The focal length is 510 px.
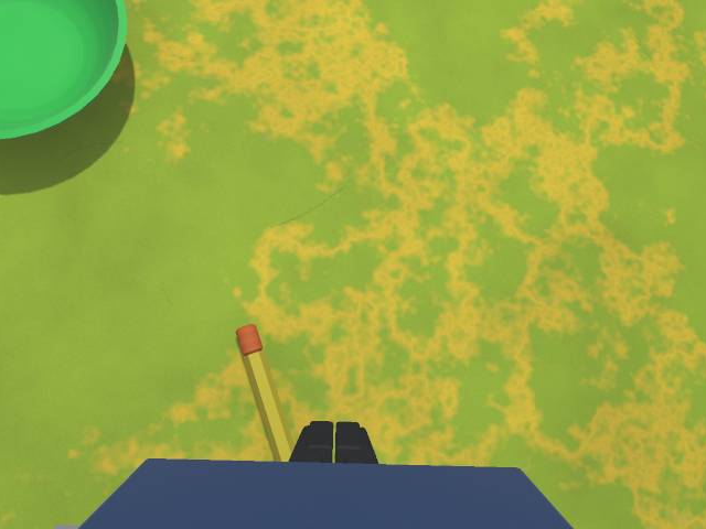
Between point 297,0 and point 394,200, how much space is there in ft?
0.337

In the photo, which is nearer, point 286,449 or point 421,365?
point 286,449

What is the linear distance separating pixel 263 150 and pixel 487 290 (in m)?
0.112

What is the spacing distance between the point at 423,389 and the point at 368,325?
33 mm

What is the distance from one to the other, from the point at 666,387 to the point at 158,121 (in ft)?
0.797

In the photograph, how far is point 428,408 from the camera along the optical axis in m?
0.204

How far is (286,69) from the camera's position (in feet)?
0.736

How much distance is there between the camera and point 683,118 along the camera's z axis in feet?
0.821

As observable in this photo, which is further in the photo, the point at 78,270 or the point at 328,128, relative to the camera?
the point at 328,128

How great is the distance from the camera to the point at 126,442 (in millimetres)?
185

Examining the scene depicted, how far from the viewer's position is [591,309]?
22.3 cm

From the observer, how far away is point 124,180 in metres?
0.204

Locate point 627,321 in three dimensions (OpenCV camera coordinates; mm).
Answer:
(119, 25, 225)

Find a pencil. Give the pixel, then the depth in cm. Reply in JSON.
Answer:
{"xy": [266, 392], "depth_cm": 18.9}

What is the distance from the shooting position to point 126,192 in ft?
0.667

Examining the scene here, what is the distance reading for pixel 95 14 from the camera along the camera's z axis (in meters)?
0.206

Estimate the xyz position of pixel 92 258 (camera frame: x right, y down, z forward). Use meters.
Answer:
(-0.102, -0.002, 0.196)
